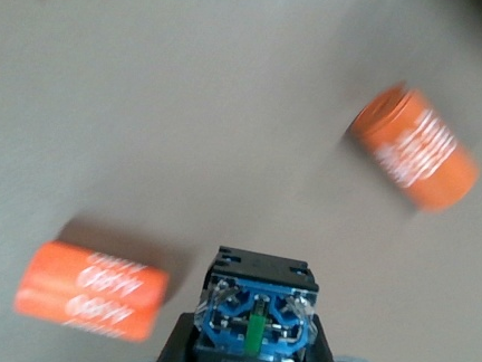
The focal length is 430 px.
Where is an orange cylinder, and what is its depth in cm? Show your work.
Location: (399, 126)
Opposite edges: (374, 98), (460, 198)
Apparent size = √((460 − 374)² + (198 − 98)²) = 132 px
True size ≈ 8.8 cm
Distance = focal length × true size ÷ apparent size = 430 × 8.8 ÷ 132 = 28.7 cm
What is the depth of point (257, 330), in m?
0.13
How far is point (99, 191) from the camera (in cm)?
29.1
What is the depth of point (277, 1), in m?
0.28
